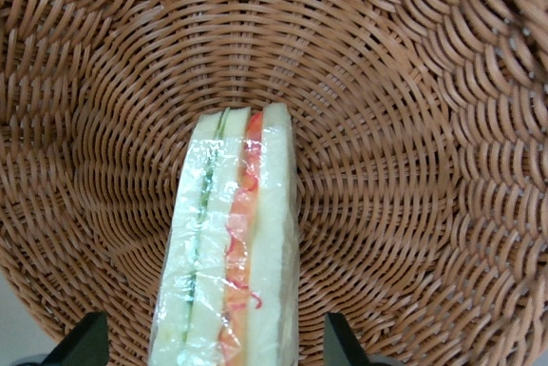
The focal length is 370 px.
The photo places the sandwich near [231, 279] at a depth of 5.5 in.
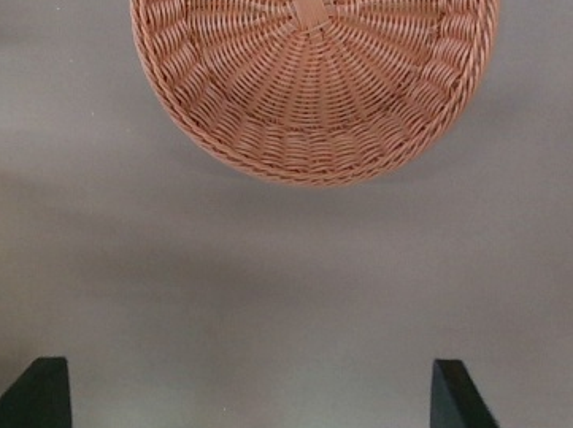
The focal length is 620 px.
The photo places the round reddish-brown basket near [313, 16] at a depth of 20.8 in.
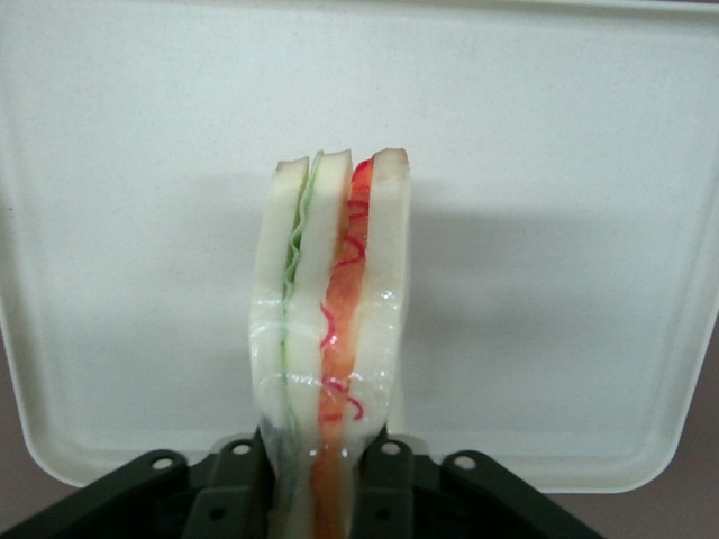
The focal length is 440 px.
The photo places the sandwich near [331, 348] at a depth of 4.7 in.
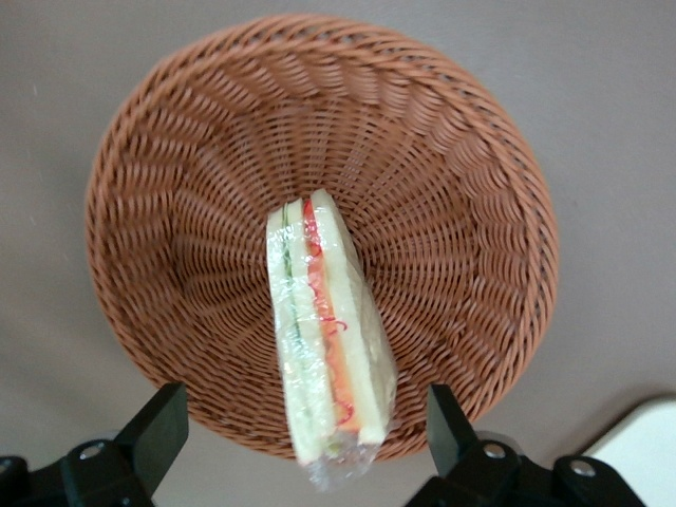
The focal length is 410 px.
The photo places the basket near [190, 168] at a depth of 11.0 in.
